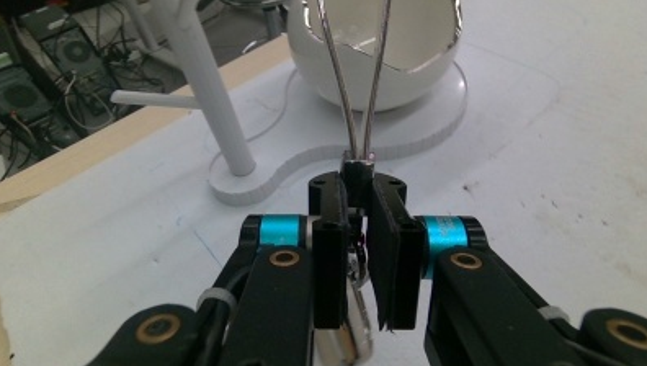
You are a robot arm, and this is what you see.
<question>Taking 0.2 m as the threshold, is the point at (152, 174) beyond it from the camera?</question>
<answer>yes</answer>
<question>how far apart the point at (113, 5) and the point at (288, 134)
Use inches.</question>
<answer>85 in</answer>
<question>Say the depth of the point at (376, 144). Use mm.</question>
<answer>283 mm</answer>
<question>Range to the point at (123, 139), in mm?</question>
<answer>360 mm</answer>
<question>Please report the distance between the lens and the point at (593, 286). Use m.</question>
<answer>0.21 m</answer>
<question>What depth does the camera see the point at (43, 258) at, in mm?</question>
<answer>260 mm</answer>
